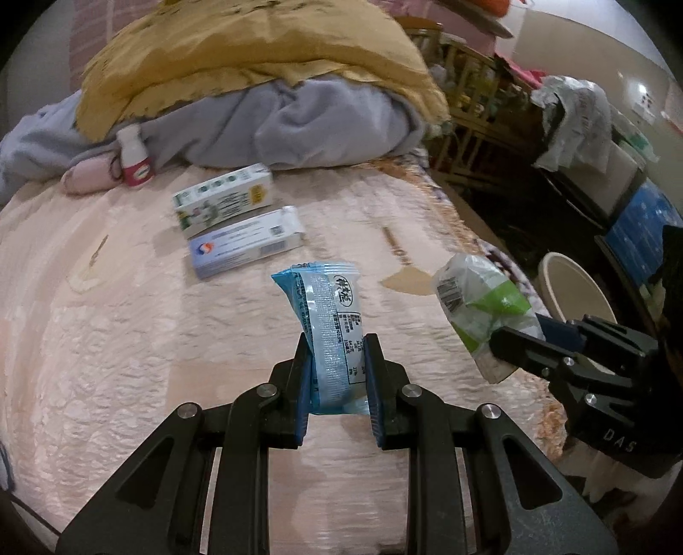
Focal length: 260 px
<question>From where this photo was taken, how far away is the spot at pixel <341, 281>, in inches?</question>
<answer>4.9 in</answer>
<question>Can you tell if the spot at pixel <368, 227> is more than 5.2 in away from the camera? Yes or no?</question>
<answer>Yes</answer>
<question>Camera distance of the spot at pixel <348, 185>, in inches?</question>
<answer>14.0 in</answer>
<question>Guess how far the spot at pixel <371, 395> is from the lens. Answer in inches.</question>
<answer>3.5 in</answer>
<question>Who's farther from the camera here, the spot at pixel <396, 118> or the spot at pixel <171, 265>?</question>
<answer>The spot at pixel <396, 118></answer>
